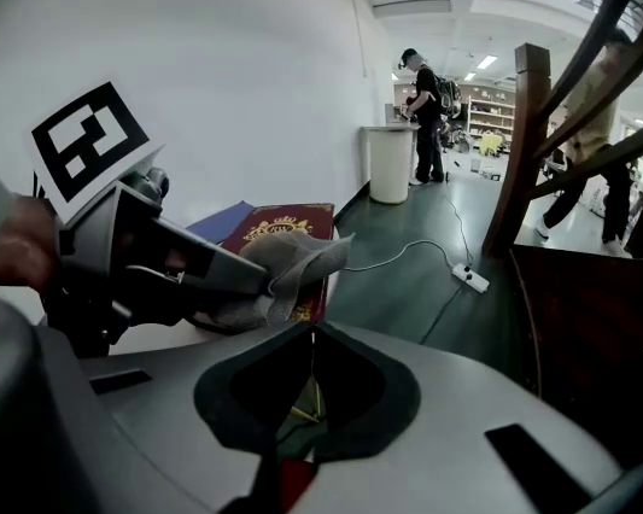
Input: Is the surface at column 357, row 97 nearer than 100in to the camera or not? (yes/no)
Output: Yes
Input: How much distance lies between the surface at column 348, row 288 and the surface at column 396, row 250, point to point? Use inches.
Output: 18.6in
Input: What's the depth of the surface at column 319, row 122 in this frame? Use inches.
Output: 38.7in
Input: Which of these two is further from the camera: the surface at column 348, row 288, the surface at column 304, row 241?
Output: The surface at column 348, row 288
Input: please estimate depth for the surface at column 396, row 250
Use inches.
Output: 48.3in
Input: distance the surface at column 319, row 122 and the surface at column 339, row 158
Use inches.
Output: 15.2in
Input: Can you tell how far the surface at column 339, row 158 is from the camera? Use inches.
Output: 52.1in
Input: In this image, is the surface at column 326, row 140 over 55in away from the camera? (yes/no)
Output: No
